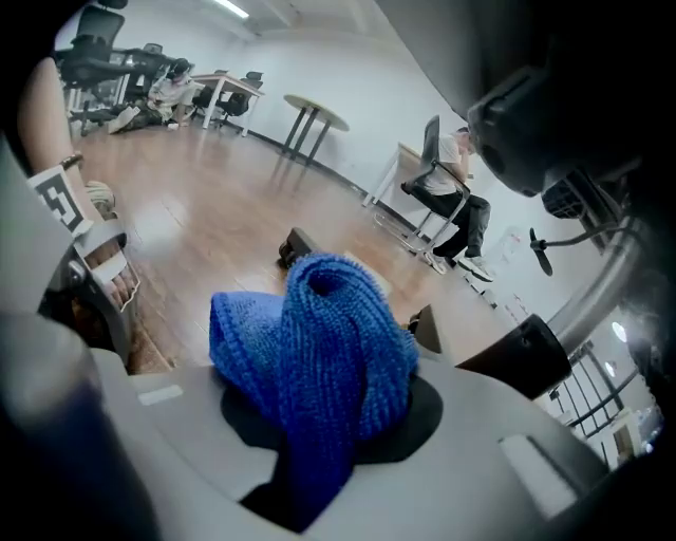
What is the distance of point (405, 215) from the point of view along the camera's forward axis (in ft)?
7.664

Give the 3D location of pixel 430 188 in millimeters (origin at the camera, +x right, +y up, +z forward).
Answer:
(660, 554, 967)

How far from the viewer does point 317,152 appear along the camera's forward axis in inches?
85.02

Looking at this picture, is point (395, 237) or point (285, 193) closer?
point (285, 193)

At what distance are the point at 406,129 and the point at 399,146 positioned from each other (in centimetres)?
104.7

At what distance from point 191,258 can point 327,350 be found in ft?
1.054

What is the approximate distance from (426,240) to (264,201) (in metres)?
2.426

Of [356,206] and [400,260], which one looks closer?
[400,260]

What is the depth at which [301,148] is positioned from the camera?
2061 millimetres

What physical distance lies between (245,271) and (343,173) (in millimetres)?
2480

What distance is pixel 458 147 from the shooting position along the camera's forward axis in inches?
30.58

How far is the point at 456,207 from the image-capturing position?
3.098ft

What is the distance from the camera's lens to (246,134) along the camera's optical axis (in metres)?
1.935

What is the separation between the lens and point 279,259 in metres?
0.359

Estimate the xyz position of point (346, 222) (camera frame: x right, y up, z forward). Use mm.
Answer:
(53, 247, 869)

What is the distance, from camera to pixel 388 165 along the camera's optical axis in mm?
1443

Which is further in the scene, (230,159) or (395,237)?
(395,237)
